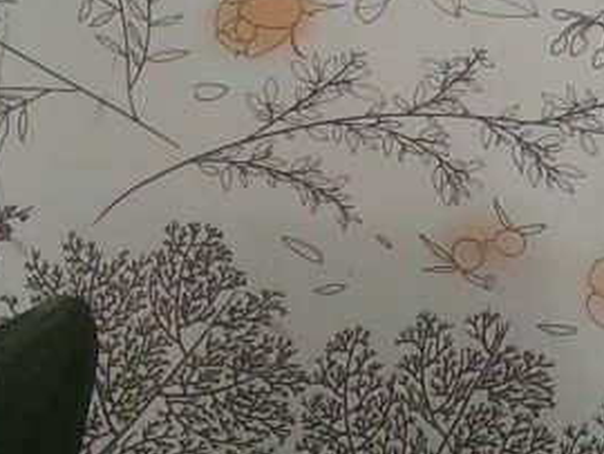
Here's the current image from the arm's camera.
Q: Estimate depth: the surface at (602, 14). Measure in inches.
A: 7.4 in from the camera.
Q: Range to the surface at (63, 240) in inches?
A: 7.0 in or so.
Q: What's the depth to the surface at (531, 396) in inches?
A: Around 6.7 in.
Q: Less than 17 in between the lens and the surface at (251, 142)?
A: yes
